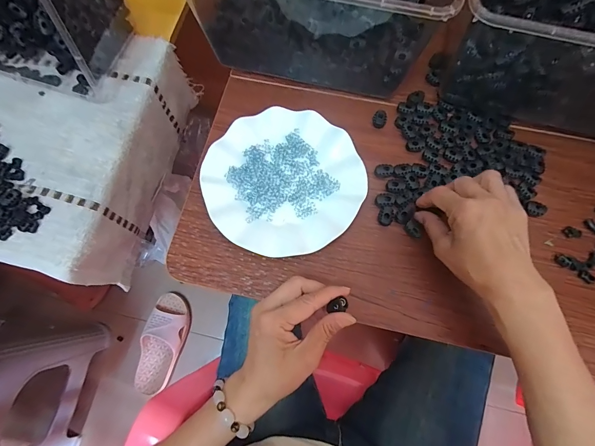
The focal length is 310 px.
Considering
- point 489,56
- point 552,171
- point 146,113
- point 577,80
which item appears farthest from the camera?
point 146,113

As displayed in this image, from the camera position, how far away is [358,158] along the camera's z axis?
1.208 ft

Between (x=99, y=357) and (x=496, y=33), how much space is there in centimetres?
99.5

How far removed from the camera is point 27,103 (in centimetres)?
43.7

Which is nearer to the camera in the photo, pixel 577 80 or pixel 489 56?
pixel 577 80

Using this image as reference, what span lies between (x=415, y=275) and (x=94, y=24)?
0.542 metres

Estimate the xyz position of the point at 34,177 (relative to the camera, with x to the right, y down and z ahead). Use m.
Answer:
(-0.348, -0.060, 0.409)

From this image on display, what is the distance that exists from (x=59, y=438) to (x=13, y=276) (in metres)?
0.380

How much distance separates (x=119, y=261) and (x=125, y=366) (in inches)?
19.34

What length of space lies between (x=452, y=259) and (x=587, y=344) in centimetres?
18.6

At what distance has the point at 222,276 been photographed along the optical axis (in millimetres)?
357

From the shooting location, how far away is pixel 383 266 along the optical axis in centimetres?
35.5

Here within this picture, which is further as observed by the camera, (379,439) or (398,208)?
(379,439)

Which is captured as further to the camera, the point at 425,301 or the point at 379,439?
the point at 379,439

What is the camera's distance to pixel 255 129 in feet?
1.264

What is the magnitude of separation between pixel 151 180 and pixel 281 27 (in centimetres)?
30.8

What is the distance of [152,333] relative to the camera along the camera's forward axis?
29.79 inches

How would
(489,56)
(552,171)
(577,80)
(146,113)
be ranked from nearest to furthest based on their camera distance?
(577,80) → (489,56) → (552,171) → (146,113)

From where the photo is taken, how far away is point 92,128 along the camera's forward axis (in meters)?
0.430

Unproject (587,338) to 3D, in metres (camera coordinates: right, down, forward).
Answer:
(0.311, 0.123, 0.331)

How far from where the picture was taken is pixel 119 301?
2.756 feet

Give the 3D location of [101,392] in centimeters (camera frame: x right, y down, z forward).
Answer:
(-48.9, 42.3, 77.3)

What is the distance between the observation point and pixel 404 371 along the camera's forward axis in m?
0.444
